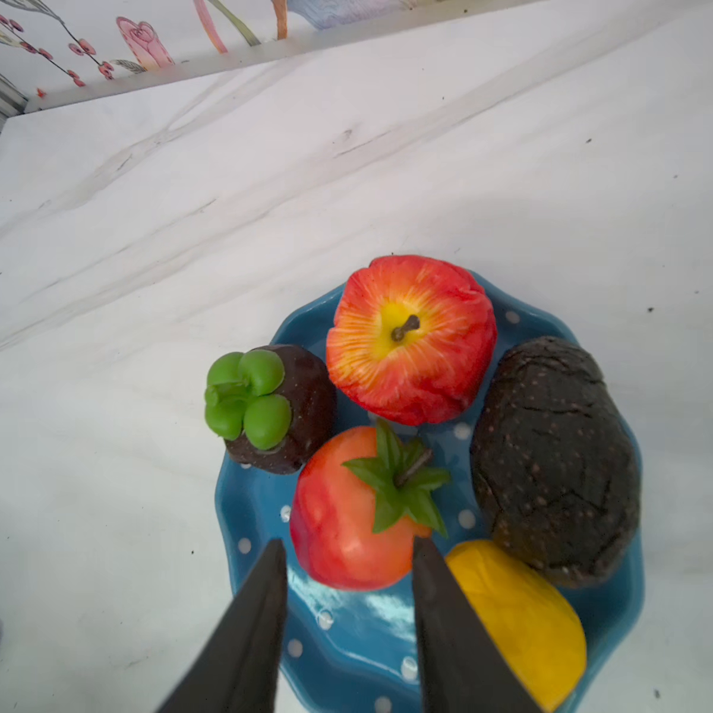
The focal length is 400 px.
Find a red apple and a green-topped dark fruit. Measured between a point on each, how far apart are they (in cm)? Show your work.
Red apple: at (410, 345), depth ≈ 14.3 cm
Green-topped dark fruit: at (271, 392), depth ≈ 17.4 cm
Offset across the image ≈ 5.9 cm
Depth offset = 17.4 - 14.3 = 3.1 cm
Total distance = √(offset across the image² + depth offset²) = √(5.9² + 3.1²) = 6.7 cm
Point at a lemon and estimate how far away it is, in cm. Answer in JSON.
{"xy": [529, 617], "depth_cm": 13.0}
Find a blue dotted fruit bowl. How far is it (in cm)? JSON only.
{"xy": [350, 632], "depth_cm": 18.8}
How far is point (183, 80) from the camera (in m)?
0.397
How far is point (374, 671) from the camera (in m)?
0.179
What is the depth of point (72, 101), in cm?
47.3
